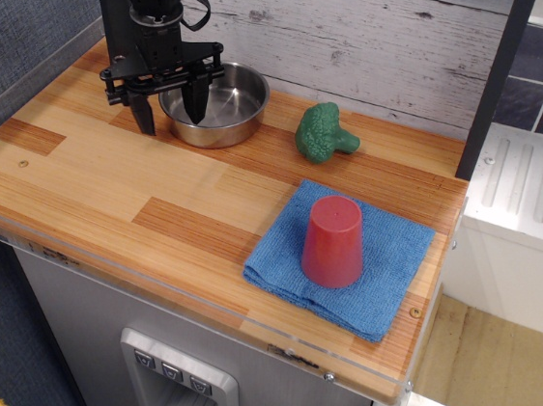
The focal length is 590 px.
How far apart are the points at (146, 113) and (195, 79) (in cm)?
5.0
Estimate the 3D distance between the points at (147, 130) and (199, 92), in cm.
5.6
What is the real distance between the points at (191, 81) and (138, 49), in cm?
5.1
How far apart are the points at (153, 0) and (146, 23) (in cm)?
1.7
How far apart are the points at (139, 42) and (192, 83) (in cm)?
5.4
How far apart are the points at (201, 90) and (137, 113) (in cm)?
5.7
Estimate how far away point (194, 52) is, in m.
0.48
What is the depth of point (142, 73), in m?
0.47
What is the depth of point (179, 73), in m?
0.49
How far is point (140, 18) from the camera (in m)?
0.43
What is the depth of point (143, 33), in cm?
44.8
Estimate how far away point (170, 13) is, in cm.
43.1
